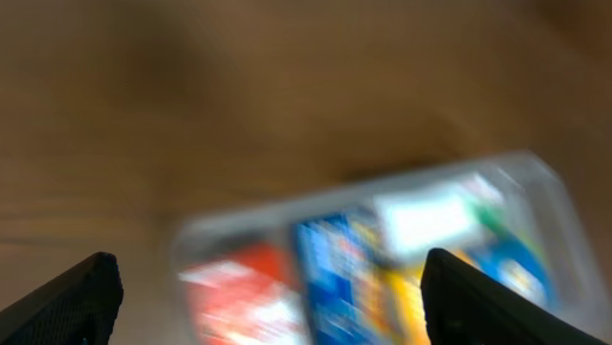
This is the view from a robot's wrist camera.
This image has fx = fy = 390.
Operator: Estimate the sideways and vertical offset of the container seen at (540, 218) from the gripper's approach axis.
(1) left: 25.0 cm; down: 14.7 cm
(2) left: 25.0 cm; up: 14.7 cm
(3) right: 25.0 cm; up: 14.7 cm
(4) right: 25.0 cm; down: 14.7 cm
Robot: (4)
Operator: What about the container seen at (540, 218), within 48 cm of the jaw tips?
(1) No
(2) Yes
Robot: (2)
